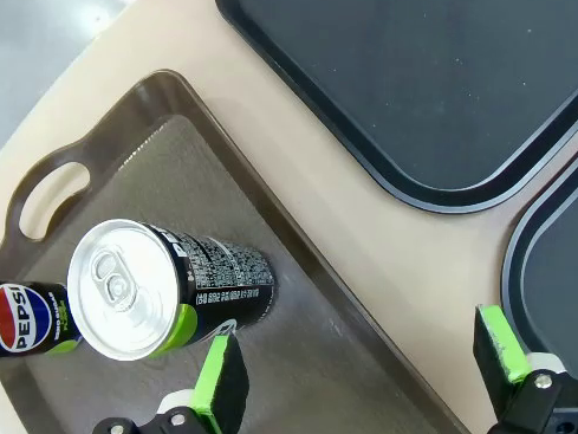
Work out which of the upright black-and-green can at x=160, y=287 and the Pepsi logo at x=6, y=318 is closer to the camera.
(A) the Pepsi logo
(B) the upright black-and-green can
B

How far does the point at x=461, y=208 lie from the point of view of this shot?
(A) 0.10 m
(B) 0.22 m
B

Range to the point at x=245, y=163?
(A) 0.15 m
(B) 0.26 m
B

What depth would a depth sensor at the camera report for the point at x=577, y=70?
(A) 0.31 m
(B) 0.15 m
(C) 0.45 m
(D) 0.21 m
D

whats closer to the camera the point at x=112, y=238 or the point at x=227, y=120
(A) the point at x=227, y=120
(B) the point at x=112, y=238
B

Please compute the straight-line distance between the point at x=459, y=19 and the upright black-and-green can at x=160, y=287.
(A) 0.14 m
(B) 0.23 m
B

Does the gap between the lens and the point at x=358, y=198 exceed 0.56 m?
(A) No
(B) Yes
A

